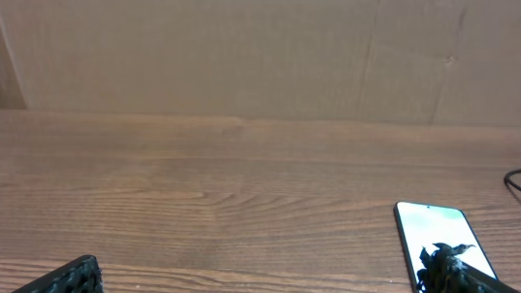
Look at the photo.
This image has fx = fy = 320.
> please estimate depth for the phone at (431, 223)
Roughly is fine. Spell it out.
thirty-five centimetres
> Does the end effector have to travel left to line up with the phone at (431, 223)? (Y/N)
N
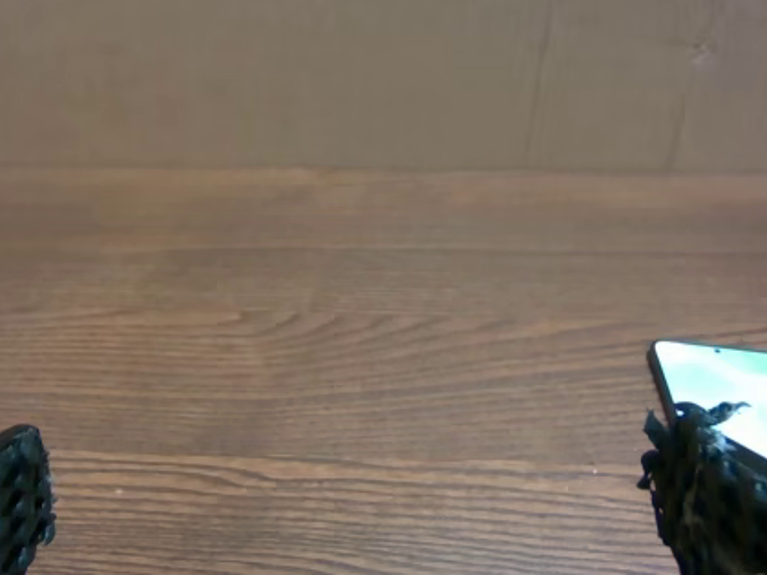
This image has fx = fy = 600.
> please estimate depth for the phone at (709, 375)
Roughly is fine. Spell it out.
thirty-four centimetres
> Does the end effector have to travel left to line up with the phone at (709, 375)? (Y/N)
N
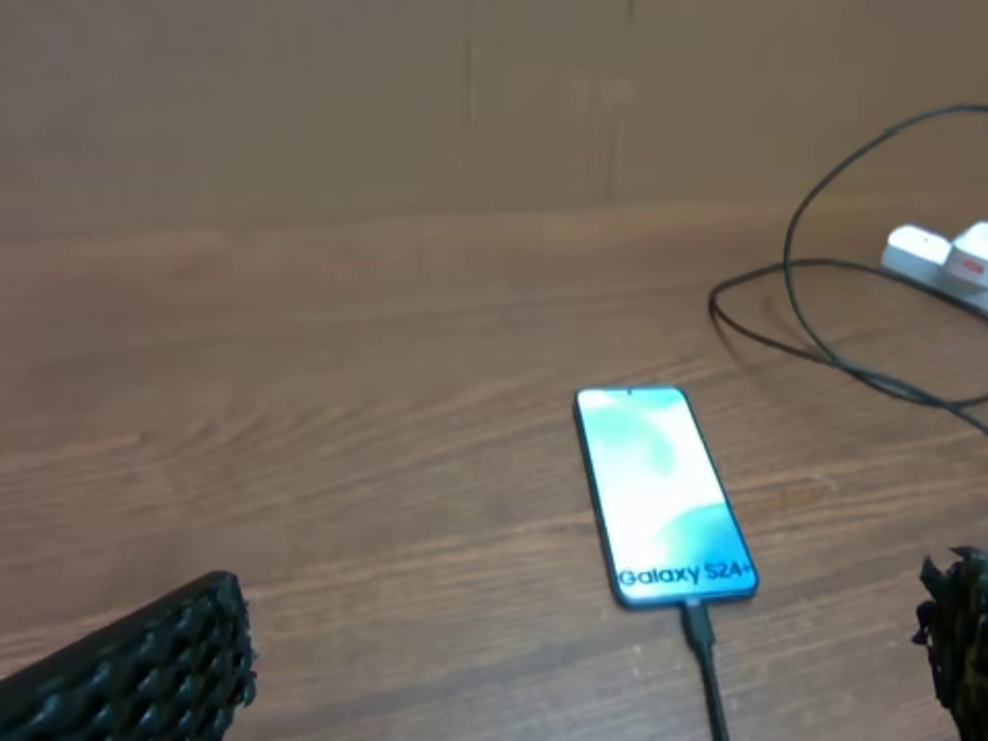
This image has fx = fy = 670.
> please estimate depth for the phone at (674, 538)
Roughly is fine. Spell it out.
thirty-six centimetres
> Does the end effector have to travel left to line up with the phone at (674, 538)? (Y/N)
N
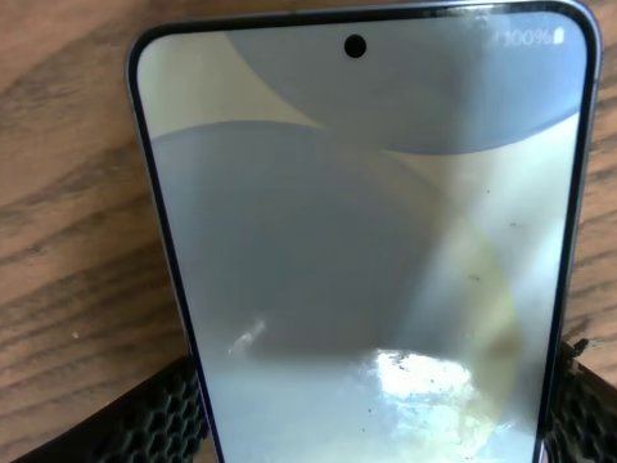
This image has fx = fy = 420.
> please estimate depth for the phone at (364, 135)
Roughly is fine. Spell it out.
seven centimetres
